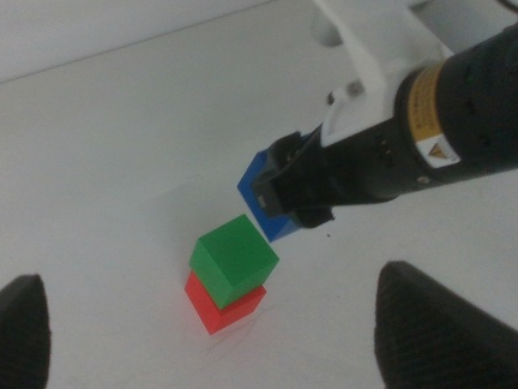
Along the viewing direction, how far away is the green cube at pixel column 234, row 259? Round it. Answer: 42cm.
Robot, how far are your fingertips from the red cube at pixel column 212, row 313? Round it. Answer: 37cm.
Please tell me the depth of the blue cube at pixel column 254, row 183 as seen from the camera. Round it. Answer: 35cm.
